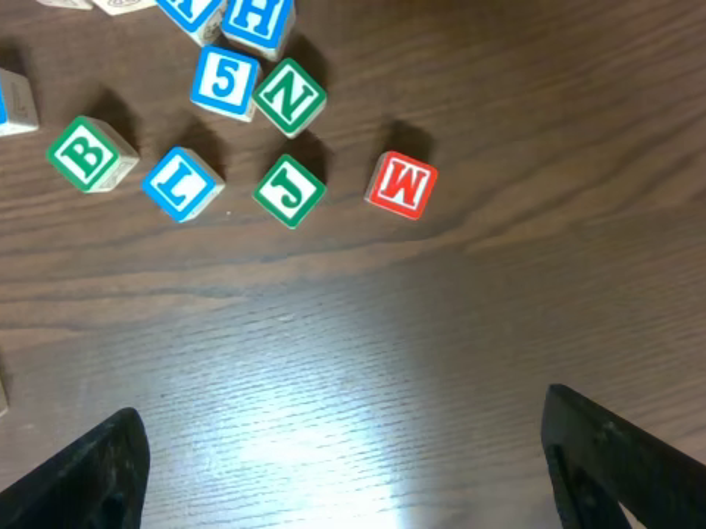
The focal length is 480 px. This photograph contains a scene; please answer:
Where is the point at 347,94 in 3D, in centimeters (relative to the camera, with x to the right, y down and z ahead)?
(-0.3, -10.0, 28.1)

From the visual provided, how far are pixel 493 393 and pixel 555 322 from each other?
0.06 meters

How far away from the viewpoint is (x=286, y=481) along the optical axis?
1.055ft

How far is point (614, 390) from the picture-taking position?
0.33 metres

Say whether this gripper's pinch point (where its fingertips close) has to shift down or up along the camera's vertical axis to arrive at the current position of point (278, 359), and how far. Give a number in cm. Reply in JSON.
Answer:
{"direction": "down", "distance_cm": 2.7}

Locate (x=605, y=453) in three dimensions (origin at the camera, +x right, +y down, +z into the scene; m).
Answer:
(0.039, 0.029, 0.076)

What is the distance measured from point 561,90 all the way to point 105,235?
28.9 centimetres

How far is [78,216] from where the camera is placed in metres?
0.28

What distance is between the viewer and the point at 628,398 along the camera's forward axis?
1.078 feet

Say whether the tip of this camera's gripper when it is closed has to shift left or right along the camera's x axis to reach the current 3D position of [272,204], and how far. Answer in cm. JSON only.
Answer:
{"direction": "left", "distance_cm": 3.9}

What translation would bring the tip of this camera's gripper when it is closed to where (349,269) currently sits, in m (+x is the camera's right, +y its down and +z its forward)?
(0.002, -0.031, 0.204)

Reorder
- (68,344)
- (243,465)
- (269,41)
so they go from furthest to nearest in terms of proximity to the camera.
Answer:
(243,465)
(68,344)
(269,41)

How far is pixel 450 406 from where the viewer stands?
320 millimetres

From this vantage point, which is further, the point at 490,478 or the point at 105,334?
the point at 490,478

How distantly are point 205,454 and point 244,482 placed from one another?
0.03 m

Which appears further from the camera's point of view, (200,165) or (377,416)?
(377,416)

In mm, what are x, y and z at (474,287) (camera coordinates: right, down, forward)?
(77, 14, 307)

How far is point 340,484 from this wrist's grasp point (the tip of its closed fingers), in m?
0.26

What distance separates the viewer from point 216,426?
0.31 m

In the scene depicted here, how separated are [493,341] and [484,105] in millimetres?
148

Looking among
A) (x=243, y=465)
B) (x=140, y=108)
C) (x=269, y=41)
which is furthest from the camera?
(x=243, y=465)

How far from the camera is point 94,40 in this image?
0.868ft

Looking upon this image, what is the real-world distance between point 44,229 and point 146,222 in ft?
0.20

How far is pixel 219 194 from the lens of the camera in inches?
11.22

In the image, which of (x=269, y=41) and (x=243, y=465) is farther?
(x=243, y=465)

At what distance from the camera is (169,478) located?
315 mm
